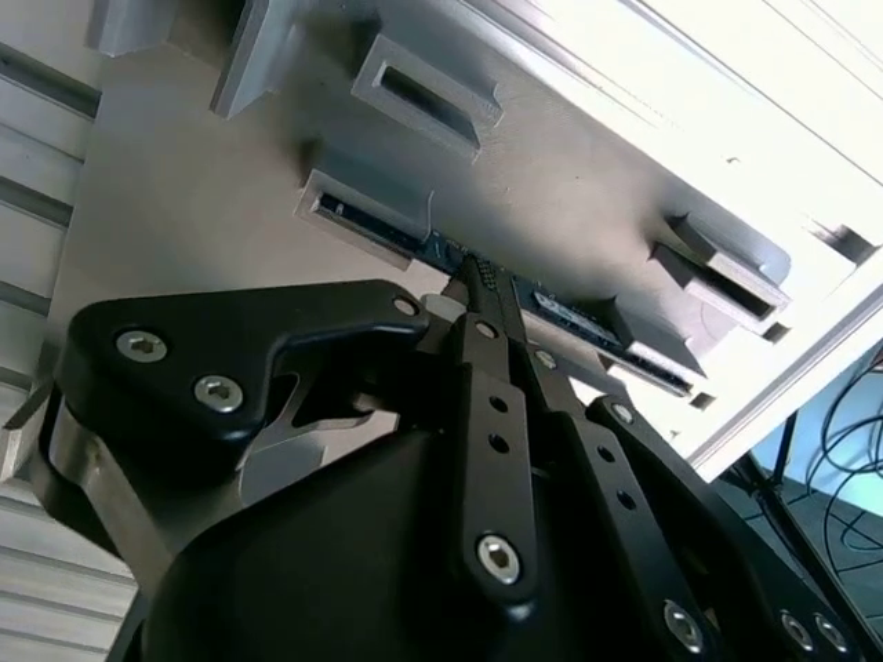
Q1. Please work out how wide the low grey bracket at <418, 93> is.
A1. 16mm

